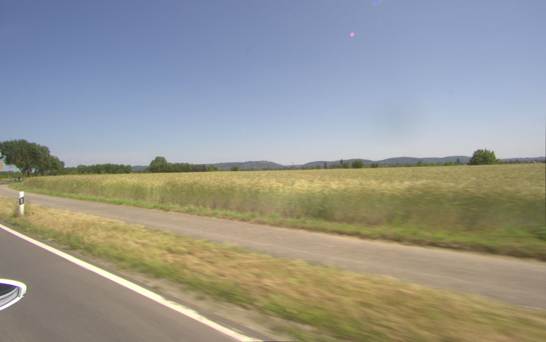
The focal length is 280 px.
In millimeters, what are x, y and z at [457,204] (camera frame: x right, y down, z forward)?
(5035, 742, 7639)

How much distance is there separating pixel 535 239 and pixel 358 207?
4.44 metres

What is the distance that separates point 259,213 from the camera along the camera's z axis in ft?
32.6

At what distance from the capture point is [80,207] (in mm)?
13648

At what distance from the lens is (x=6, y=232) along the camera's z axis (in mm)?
7496

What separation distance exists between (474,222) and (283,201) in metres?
6.23

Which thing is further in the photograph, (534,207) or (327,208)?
(327,208)

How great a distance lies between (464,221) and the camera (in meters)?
7.53

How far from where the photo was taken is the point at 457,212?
307 inches

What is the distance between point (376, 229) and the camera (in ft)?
24.8

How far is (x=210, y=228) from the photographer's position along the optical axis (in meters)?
8.26

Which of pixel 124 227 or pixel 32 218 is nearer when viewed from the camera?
pixel 124 227

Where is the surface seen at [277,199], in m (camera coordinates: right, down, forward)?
(0.19, 0.92, 11.50)

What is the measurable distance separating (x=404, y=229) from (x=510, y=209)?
3.01 metres

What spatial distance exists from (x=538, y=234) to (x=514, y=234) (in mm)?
596

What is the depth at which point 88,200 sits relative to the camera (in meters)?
17.4

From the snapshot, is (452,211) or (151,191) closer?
(452,211)

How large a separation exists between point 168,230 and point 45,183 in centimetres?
3418

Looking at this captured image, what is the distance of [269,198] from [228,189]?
2424 millimetres

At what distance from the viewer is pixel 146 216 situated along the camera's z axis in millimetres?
10704

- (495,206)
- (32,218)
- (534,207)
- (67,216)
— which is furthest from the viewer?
(67,216)

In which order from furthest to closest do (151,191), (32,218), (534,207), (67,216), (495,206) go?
1. (151,191)
2. (67,216)
3. (32,218)
4. (495,206)
5. (534,207)

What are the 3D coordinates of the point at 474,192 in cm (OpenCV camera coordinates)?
(547, 42, 759)
